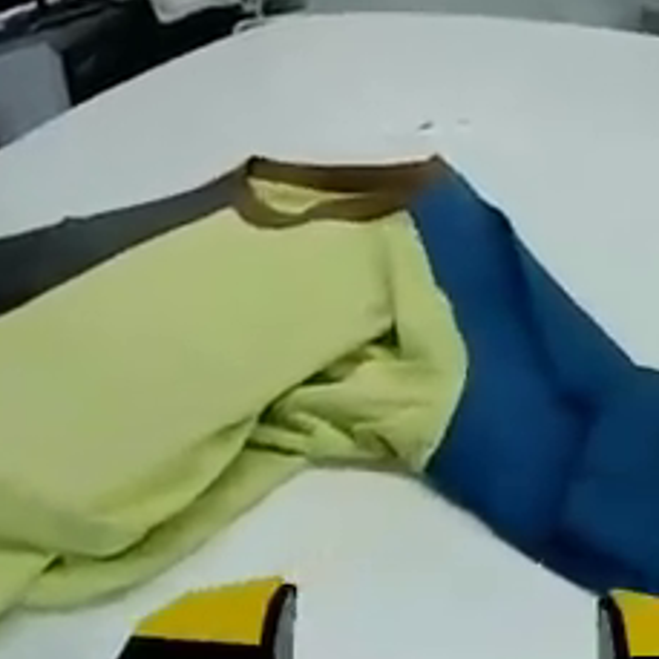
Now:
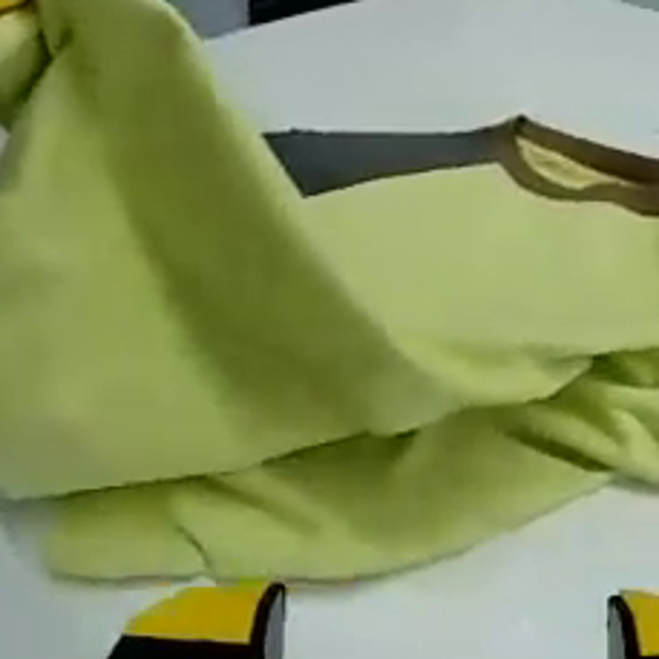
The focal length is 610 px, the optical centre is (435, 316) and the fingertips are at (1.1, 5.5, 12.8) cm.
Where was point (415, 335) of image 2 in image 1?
[147, 379]
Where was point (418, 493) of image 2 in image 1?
[156, 505]
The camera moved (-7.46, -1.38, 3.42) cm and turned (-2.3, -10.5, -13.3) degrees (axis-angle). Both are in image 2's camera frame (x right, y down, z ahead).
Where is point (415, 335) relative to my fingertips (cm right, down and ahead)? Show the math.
Match in image 1: (147, 379)
Lens distortion: too large to triangulate
Depth by eye ≈ 22.8 cm
Right of the camera = (x - centre x) * depth / focal length = (415 - 435) * 22.8 / 610 = -0.7 cm
Down from the camera = (y - centre y) * depth / focal length = (335 - 316) * 22.8 / 610 = 0.7 cm
From the fingertips = (right, down, depth) - fingertips = (-0.7, 0.7, 22.8) - (1.1, 5.5, 12.8) = (-1.8, -4.8, 10.0) cm
Would the fingertips close on that exact spot? no
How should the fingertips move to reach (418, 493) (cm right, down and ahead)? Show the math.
Match in image 1: (156, 505)
Lens distortion: too large to triangulate
Depth by eye ≈ 17.8 cm
Right of the camera = (x - centre x) * depth / focal length = (418 - 435) * 17.8 / 610 = -0.5 cm
Down from the camera = (y - centre y) * depth / focal length = (493 - 316) * 17.8 / 610 = 5.2 cm
From the fingertips = (right, down, depth) - fingertips = (-0.5, 5.2, 17.8) - (1.1, 5.5, 12.8) = (-1.6, -0.3, 5.0) cm
Would the fingertips close on that exact spot? no
